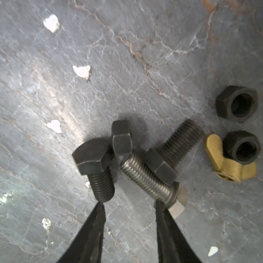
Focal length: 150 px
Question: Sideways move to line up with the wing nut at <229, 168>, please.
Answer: 7 centimeters to the right.

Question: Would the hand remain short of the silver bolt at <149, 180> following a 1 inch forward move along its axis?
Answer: No.

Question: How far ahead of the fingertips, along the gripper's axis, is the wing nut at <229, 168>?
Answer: ~2 centimeters.

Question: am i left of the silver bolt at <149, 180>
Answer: Yes.

